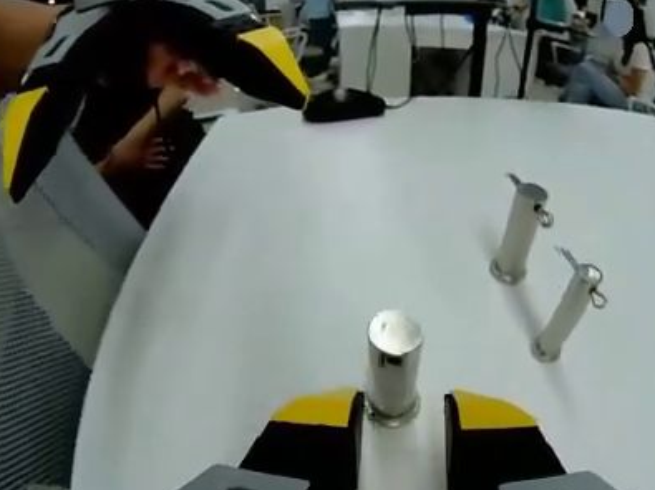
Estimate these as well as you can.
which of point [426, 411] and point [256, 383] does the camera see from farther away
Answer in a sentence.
The more distant is point [256, 383].
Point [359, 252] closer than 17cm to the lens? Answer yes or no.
no
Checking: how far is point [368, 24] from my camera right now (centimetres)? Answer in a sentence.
I'd estimate 163.2cm.
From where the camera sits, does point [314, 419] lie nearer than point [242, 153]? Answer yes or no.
yes
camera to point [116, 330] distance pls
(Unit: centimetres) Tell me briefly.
Somewhere near 20.7cm.
